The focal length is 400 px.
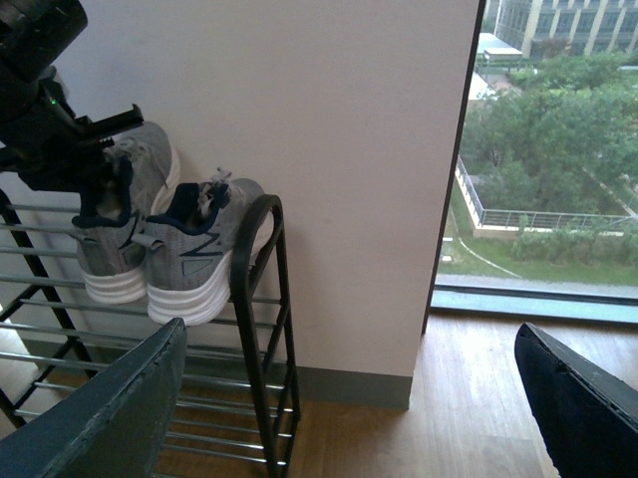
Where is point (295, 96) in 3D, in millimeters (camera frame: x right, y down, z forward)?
(-31, -193, 517)

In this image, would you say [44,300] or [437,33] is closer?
[437,33]

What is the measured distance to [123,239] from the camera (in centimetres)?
39.9

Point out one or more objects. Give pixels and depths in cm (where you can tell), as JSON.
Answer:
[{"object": "wooden floor", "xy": [470, 398], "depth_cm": 91.3}, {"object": "window", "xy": [557, 150]}, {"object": "pale wall", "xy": [328, 150], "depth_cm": 55.1}]

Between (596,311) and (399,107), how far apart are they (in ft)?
3.26

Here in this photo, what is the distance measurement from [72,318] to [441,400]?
82.5 centimetres

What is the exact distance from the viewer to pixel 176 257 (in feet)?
1.30

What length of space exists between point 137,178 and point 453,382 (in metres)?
0.85

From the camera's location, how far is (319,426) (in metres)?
0.86

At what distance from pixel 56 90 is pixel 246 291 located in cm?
23.2

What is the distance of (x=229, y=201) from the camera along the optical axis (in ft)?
1.39

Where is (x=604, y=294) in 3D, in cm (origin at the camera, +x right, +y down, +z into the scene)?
(80.4, 14.3, 110.8)

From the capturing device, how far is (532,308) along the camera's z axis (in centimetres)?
113.5

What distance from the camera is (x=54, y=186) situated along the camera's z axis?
14.00 inches

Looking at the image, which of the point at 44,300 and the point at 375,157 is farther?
the point at 44,300

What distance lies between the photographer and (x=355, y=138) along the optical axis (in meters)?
0.54

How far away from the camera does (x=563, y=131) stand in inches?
34.21

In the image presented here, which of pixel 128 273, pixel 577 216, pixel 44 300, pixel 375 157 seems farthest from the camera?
pixel 577 216
